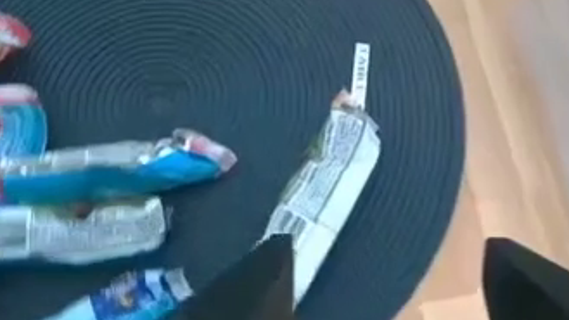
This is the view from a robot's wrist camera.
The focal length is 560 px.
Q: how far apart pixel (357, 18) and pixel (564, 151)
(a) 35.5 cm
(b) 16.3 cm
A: (b)
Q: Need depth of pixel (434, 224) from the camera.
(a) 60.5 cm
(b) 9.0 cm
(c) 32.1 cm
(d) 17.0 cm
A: (c)
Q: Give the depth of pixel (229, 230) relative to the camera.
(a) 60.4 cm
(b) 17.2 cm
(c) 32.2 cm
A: (c)
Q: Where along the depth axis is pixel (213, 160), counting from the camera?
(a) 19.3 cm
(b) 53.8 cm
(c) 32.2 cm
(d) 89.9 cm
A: (c)
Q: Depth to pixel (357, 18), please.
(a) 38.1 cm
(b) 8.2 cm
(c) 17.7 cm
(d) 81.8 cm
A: (a)
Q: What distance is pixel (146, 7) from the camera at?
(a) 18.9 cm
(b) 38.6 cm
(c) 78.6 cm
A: (b)
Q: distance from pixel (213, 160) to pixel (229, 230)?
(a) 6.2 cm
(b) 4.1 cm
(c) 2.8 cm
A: (b)
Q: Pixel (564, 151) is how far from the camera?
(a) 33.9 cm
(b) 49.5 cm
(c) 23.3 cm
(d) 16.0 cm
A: (a)
